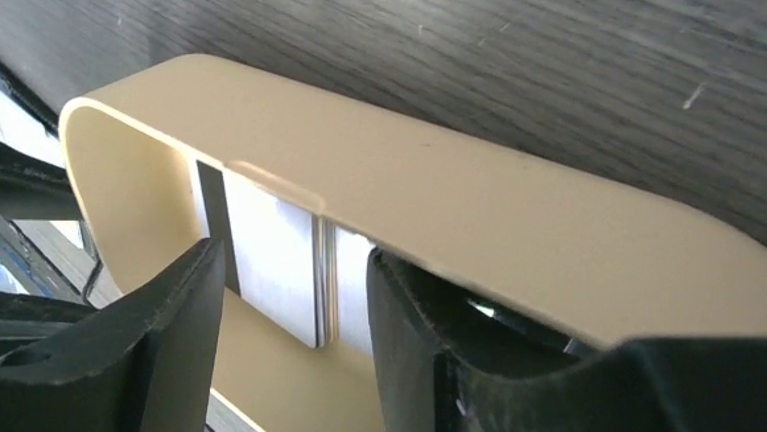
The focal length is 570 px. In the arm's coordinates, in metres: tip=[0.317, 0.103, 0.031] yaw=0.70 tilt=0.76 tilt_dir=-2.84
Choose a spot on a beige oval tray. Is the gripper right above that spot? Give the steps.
Beige oval tray: at (592, 254)
Going straight down, the gripper lands at: (314, 234)
Offset right in the image: about 0.066 m
Offset up in the image: about 0.040 m (measured in the arm's xy plane; from this camera angle, the point appears below the landing spot)
Image right, in the arm's axes = (cos(yaw), sin(yaw)) = (cos(0.70), sin(0.70)) = (0.765, 0.644)
Image up, in the arm's axes = (-sin(yaw), cos(yaw)) = (-0.644, 0.765)
Move = offset right * image right + offset up * image up = 0.066 * (0.765, 0.644) + 0.040 * (-0.644, 0.765) = (0.025, 0.073) m
Target = tip + move = (0.317, 0.103) + (0.025, 0.073) = (0.342, 0.176) m
Distance to move = sqrt(0.025^2 + 0.073^2) = 0.077 m
Lined up (within 0.02 m)? 0.077 >= 0.02, so no
